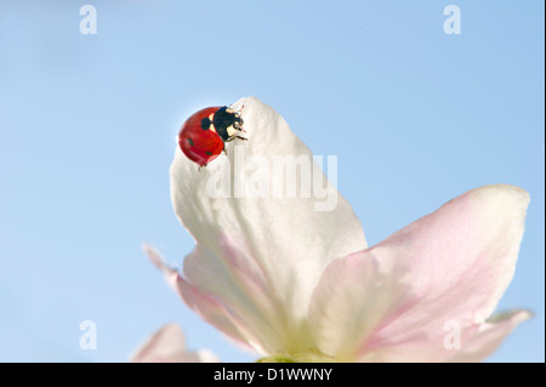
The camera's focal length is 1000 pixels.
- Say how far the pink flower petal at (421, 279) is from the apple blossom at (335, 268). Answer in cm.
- 0.8 cm
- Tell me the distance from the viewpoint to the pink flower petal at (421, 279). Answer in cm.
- 9.4 cm
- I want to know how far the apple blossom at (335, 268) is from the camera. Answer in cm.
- 9.6 cm
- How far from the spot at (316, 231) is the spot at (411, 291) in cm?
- 1.1 cm
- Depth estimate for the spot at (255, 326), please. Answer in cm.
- 10.2 cm
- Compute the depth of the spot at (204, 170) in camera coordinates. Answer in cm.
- 10.6 cm
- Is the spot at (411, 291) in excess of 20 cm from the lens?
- no
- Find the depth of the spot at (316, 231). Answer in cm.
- 9.9 cm
